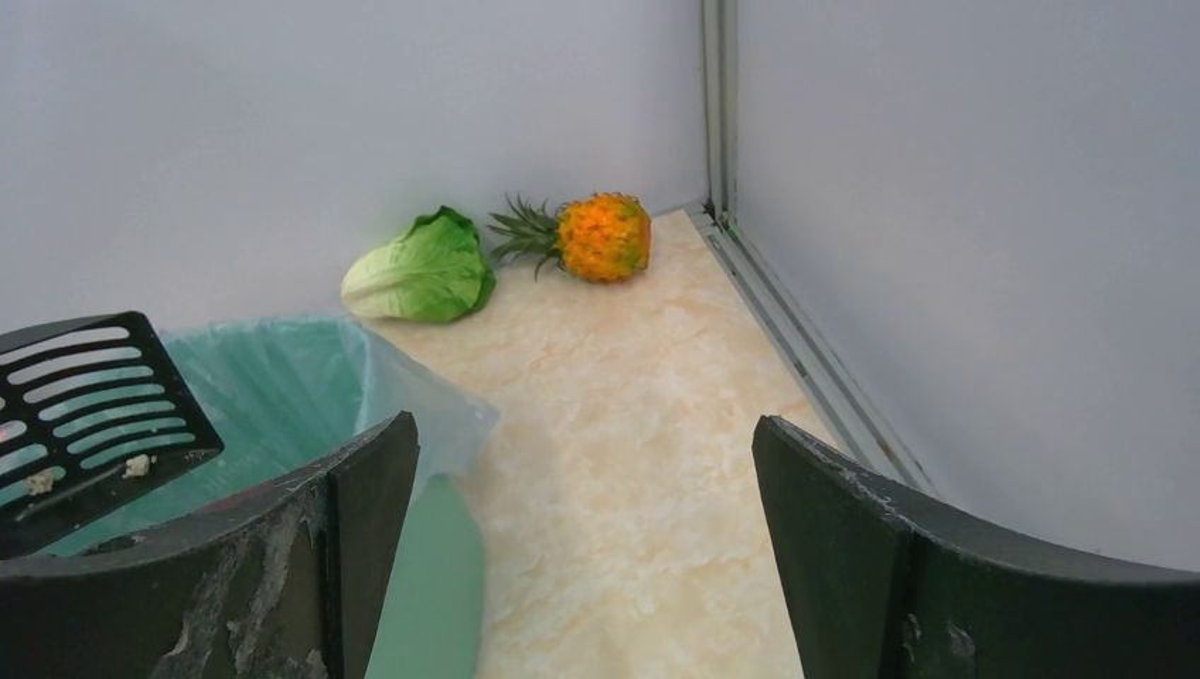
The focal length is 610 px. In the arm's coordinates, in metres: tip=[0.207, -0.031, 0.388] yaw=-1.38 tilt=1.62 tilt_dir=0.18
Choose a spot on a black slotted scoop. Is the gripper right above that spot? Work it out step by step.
Black slotted scoop: at (106, 427)
Where the gripper would land: below the picture
Error right in the picture ≈ -0.260 m
Error up in the picture ≈ 0.089 m
Picture right, in the arm's axes = (cos(yaw), sin(yaw)) = (cos(-1.38), sin(-1.38)) = (0.190, -0.982)
Picture up, in the arm's axes = (-sin(yaw), cos(yaw)) = (0.982, 0.190)
Move = error right × picture right + error up × picture up = -0.260 × (0.190, -0.982) + 0.089 × (0.982, 0.190) = (0.038, 0.272) m
Goal = tip + move = (0.207, -0.031) + (0.038, 0.272) = (0.245, 0.241) m
Length of the move = √(0.038² + 0.272²) = 0.275 m
Lined up (within 0.02 m)? 0.275 ≥ 0.02, so no
